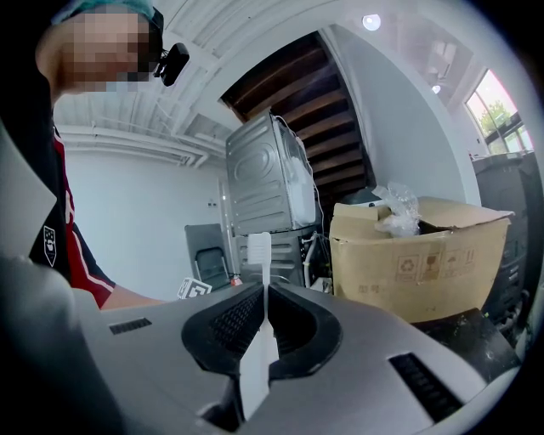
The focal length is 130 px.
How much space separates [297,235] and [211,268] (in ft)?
5.872

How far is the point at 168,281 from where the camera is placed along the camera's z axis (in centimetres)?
143.5

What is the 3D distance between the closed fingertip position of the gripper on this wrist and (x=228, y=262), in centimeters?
237.9

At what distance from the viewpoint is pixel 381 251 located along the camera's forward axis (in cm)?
23.3

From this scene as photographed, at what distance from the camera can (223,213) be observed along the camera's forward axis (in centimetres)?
244.6

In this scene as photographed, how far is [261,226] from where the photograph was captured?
78.8 cm

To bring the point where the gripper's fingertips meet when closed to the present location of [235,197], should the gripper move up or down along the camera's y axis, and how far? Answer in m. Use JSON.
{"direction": "up", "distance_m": 0.195}

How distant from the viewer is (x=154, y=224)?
1449mm

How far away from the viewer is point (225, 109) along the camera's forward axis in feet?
4.008

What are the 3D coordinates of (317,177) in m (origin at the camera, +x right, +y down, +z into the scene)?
(0.780, -0.654, 2.036)

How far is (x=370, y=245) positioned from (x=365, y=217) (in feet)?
1.631

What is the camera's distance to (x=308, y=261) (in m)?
0.650

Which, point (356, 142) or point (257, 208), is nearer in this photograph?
point (257, 208)

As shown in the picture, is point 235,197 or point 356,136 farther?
point 356,136

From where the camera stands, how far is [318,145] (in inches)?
61.91

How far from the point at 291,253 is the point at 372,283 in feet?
1.472

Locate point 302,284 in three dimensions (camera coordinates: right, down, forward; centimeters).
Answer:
(17.0, 36.8, 64.4)

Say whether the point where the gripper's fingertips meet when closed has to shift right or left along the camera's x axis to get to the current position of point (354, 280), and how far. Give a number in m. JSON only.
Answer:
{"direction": "right", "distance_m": 0.227}

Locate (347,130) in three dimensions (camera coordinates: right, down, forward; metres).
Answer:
(0.963, -1.095, 1.302)

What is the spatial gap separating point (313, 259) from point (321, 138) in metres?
1.575

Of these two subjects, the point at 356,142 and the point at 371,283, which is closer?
the point at 371,283

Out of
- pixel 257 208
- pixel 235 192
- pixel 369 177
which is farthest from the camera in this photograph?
pixel 369 177

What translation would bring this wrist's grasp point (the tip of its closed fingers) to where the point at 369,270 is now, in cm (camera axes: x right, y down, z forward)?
(24.8, 7.9, 15.0)

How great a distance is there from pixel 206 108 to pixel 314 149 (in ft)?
4.827

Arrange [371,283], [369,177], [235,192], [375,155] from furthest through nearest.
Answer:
[369,177] → [375,155] → [235,192] → [371,283]

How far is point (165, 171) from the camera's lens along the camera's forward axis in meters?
1.669

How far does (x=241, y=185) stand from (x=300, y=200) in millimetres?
426
